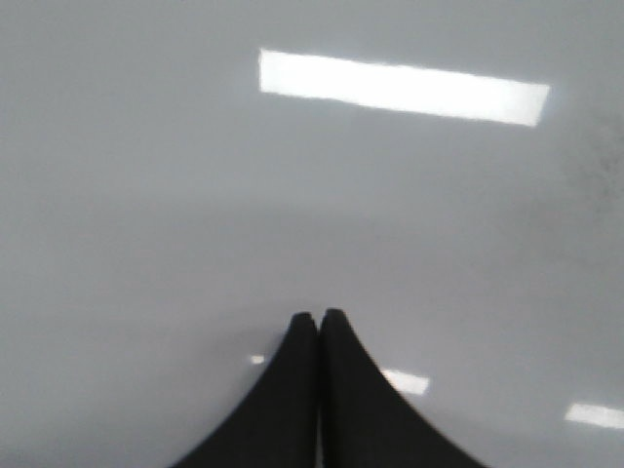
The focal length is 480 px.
please estimate depth for the point at (61, 123) About 5.6 in
What distance is the point at (587, 53) from the camera at? About 5.8 in
what is distance of the point at (7, 21) to the camera About 5.8 in
